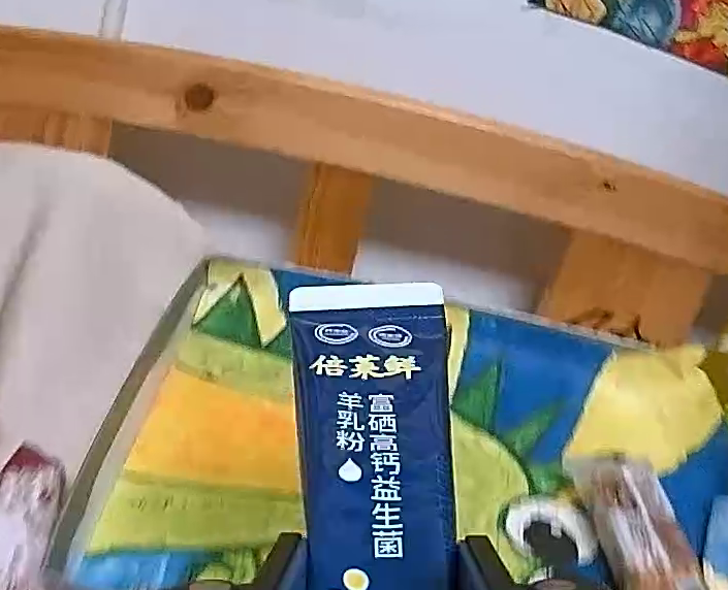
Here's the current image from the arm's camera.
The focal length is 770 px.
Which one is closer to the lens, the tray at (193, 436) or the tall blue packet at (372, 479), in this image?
tall blue packet
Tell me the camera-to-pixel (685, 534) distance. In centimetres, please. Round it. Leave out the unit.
40
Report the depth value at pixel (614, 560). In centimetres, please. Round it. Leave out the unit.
36
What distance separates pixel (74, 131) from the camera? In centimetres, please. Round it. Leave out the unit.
51
